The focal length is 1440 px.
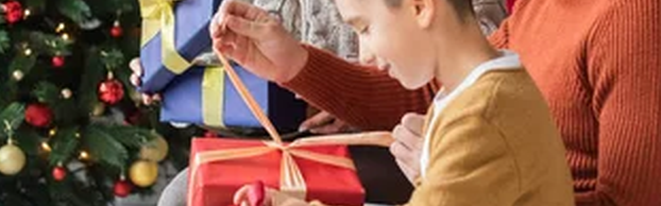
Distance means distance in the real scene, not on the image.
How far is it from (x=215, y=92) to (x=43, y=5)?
0.95m

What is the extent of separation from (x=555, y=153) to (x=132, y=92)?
5.90 ft

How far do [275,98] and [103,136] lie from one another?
0.96 meters

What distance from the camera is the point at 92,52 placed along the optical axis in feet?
9.99

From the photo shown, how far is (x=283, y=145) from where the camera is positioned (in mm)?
1723

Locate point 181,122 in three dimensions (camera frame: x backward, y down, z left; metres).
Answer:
(-2.26, 0.03, 0.23)

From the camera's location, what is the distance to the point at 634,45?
1534mm

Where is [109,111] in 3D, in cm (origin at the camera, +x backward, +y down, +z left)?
(-316, 2, 48)

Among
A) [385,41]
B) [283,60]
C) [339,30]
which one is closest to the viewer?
[385,41]

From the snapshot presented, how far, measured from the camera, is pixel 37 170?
3.16m

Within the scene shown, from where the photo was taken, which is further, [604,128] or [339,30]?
[339,30]

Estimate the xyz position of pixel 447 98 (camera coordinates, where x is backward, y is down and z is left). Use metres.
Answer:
(-1.43, 0.00, -0.12)

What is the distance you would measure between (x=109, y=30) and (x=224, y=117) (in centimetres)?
102

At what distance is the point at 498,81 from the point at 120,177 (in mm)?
1879

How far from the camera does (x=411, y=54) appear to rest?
1461mm

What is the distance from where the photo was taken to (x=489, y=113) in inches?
53.9

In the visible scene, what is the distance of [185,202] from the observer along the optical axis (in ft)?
6.65

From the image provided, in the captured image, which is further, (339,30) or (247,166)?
(339,30)

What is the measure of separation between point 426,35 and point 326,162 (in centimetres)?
32

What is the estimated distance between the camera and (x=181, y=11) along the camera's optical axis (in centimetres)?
196

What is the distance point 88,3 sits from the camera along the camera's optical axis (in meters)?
3.03

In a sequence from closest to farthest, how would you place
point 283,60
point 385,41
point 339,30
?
point 385,41 < point 283,60 < point 339,30

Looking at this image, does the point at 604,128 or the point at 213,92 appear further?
the point at 213,92
